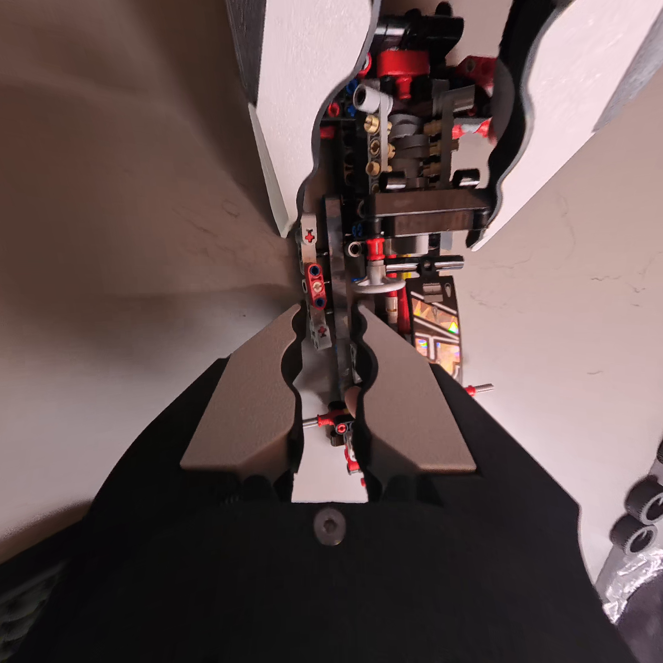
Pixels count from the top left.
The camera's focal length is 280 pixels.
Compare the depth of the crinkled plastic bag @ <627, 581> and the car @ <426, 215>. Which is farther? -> The crinkled plastic bag
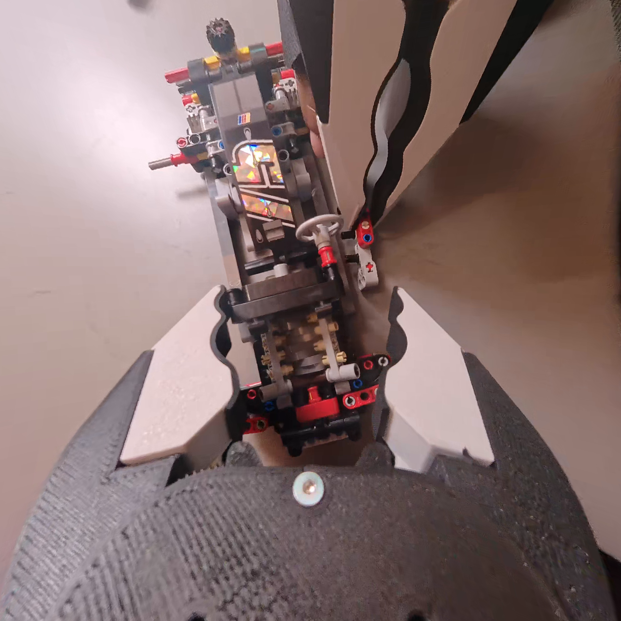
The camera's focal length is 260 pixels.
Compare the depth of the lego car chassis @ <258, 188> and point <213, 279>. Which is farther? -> Point <213, 279>
